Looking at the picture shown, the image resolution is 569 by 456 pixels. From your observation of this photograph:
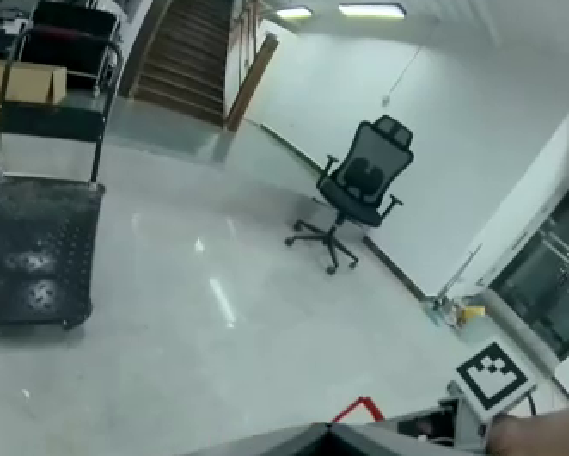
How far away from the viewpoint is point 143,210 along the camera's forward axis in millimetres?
1569

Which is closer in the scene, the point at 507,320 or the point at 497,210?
the point at 497,210

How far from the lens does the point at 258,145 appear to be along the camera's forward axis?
3480 mm

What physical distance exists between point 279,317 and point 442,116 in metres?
2.66

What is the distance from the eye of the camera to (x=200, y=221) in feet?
5.75

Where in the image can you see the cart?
[9, 257]

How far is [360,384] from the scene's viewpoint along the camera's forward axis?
102.8 cm

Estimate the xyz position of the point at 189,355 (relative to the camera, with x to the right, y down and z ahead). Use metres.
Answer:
(-0.360, 0.442, 0.860)

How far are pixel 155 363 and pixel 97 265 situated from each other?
54.8 centimetres

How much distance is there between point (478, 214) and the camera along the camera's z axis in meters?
2.00

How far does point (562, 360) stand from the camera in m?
2.31

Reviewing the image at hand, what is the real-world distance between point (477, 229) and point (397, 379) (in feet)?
5.40

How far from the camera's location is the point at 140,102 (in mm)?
2900

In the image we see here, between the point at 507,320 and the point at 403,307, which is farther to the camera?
the point at 507,320

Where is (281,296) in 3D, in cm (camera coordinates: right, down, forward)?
(-2.5, 37.4, 140.0)

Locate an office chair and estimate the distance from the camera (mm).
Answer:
(363, 186), 2136 mm

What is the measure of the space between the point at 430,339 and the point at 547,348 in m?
3.22

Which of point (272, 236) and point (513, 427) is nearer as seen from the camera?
point (513, 427)

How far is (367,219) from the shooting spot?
176.2cm
